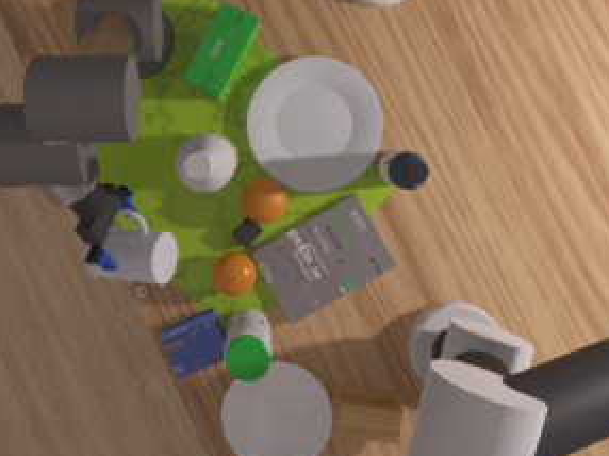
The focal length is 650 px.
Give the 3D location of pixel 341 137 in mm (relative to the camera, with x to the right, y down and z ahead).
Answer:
(56, -143, 1008)

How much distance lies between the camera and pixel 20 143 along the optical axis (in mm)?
667

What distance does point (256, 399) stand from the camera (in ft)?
3.454

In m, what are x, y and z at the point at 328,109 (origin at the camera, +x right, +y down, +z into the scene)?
(0.036, -0.186, 1.001)

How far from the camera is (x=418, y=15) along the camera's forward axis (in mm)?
997

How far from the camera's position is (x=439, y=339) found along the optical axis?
3.332 ft

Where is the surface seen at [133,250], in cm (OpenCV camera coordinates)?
(-23.6, 2.9, 87.8)

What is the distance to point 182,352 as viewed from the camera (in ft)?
3.314

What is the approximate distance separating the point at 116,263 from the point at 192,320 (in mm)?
188

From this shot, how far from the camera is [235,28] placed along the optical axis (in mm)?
898

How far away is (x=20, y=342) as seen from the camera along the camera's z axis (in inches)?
69.19

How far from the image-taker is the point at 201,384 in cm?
104.7

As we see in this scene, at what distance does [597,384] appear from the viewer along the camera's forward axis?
0.694 meters
